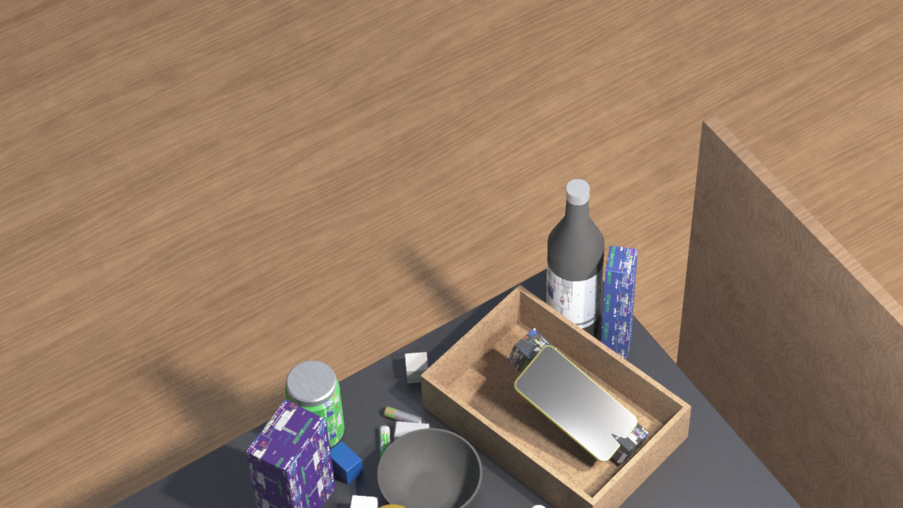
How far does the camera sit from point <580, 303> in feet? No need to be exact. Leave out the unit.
9
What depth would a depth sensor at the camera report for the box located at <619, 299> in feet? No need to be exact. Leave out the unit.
9
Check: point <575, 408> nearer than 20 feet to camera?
Yes
